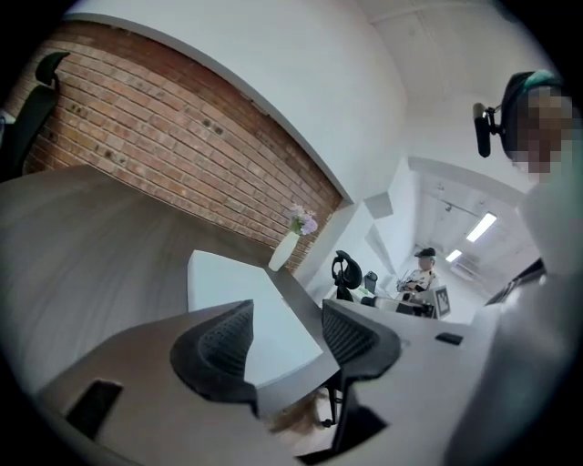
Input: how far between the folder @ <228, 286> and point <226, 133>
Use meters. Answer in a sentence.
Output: The distance separating the folder @ <228, 286> and point <226, 133> is roughly 0.725 m.
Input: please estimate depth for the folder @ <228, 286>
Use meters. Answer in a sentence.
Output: The depth of the folder @ <228, 286> is 0.287 m.
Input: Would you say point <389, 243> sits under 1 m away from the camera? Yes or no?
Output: No.
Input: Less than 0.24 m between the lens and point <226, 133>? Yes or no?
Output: No.
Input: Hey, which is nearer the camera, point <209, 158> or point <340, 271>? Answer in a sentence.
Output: From the camera's viewpoint, the closer of point <209, 158> and point <340, 271> is point <209, 158>.
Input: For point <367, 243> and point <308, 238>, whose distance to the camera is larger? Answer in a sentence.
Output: Of point <367, 243> and point <308, 238>, the one sitting further away is point <367, 243>.
